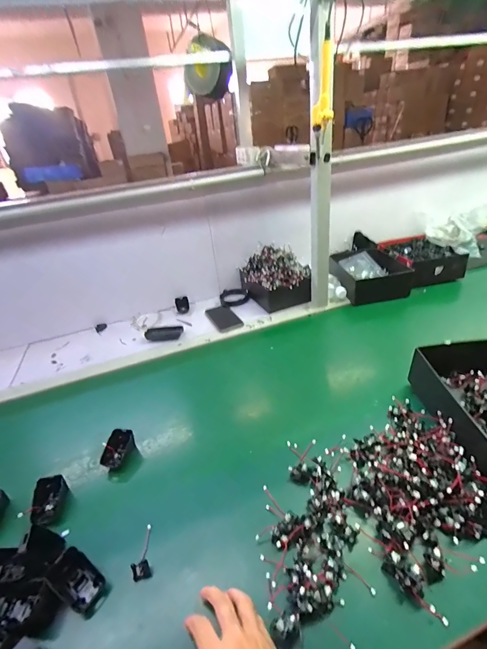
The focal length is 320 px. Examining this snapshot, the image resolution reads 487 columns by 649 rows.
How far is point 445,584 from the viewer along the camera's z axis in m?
0.392

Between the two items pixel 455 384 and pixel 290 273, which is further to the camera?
pixel 290 273

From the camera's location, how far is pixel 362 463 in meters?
0.532

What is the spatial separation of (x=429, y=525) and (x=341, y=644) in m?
0.179

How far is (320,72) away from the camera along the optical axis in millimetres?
694

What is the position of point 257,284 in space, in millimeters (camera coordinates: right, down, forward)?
(44, -123, 1003)

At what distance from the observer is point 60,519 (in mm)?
522

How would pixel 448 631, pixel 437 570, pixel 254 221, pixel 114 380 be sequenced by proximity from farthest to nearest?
pixel 254 221, pixel 114 380, pixel 437 570, pixel 448 631

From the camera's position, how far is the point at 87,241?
108.5 cm

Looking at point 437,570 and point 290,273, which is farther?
point 290,273

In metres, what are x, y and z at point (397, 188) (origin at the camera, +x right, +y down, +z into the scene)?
(0.623, -0.550, 1.315)

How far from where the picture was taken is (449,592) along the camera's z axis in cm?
38.5

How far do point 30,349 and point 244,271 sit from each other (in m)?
0.718

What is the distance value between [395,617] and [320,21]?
100.3cm

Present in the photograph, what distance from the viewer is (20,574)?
0.451 m

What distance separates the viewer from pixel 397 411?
597mm

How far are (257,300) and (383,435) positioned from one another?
569 mm

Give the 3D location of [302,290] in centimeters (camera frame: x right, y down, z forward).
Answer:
(18.1, -10.4, 98.7)

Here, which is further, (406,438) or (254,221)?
(254,221)

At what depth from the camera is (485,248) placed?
1.236 m

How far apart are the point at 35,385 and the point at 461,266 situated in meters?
1.298

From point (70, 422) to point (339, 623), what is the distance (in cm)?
71.3

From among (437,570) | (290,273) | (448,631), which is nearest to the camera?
(448,631)
